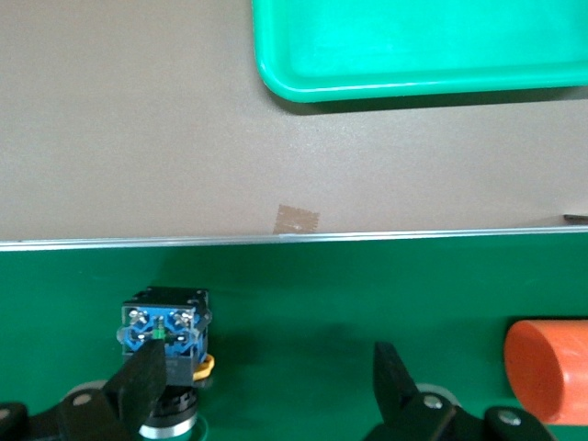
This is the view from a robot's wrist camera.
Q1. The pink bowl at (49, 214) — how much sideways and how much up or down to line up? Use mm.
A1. I can't tell, because I don't see any pink bowl.

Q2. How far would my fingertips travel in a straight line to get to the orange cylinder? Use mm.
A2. About 126mm

